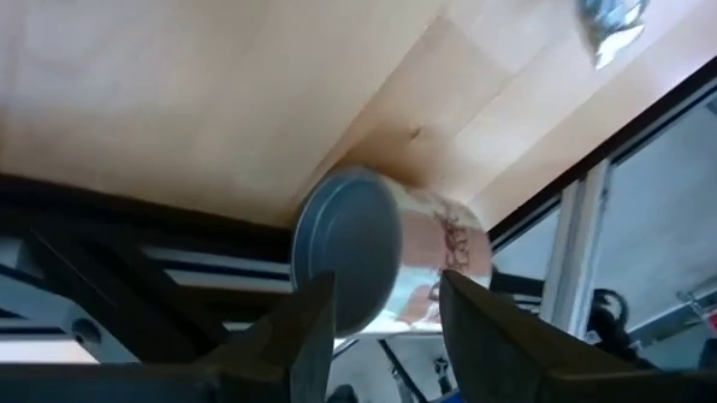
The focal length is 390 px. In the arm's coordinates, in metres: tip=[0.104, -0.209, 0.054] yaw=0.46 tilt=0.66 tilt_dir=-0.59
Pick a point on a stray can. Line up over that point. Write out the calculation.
Stray can: at (385, 235)
Going straight down, the gripper lands at: (317, 143)
Offset right in the picture ≈ 0.013 m
Offset up in the picture ≈ -0.019 m
Picture right, in the arm's axes = (cos(yaw), sin(yaw)) = (cos(0.46), sin(0.46)) = (0.896, 0.444)
Picture up, in the arm's axes = (-sin(yaw), cos(yaw)) = (-0.444, 0.896)
Move = offset right × picture right + offset up × picture up = 0.013 × (0.896, 0.444) + (-0.019) × (-0.444, 0.896) = (0.020, -0.011) m
Target = tip + move = (0.104, -0.209) + (0.020, -0.011) = (0.124, -0.220) m
Distance to move = √(0.020² + (-0.011)²) = 0.023 m
Lined up to begin with (within 0.02 m)? 0.023 ≥ 0.02, so no
